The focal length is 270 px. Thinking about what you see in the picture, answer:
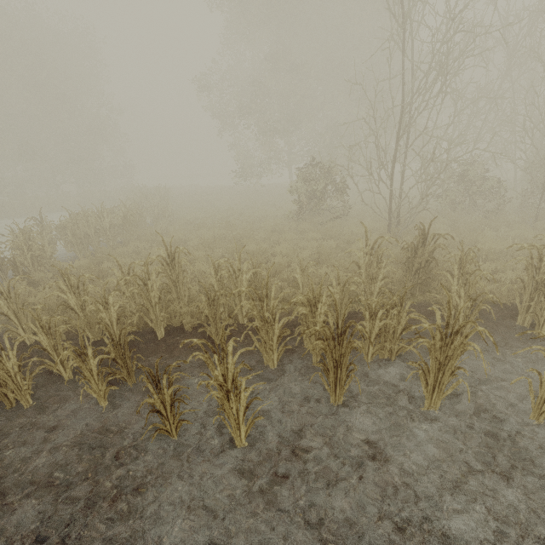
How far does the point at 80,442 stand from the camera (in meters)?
3.79

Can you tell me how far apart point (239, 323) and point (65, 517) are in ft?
12.7

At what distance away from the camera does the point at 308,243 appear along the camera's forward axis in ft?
33.2

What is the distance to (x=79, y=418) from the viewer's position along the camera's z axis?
13.6ft

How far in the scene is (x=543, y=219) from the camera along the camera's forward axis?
10.4m

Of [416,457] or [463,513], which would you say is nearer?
[463,513]

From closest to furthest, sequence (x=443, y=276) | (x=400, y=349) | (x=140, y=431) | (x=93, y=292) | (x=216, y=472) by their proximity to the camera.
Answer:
(x=216, y=472), (x=140, y=431), (x=400, y=349), (x=443, y=276), (x=93, y=292)

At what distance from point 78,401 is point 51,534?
1.90 metres

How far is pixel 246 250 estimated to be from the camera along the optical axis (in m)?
9.91

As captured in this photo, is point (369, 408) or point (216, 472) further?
point (369, 408)

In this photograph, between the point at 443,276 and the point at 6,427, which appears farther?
the point at 443,276

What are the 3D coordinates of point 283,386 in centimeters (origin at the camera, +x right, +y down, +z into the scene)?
(19, 187, 448)

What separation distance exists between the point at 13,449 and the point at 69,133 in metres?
31.4

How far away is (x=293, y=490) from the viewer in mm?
3100

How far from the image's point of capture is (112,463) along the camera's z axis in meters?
3.49

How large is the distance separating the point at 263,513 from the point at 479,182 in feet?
46.2

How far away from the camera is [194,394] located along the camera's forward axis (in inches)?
174

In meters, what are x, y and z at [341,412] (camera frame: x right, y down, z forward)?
(1.01, 2.04, 3.97)

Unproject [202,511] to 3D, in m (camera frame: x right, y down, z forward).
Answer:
(-0.77, 2.61, 2.97)

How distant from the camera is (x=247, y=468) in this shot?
334 cm

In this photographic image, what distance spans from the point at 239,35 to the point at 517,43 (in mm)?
18975

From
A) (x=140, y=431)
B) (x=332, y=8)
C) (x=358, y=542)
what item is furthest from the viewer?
(x=332, y=8)
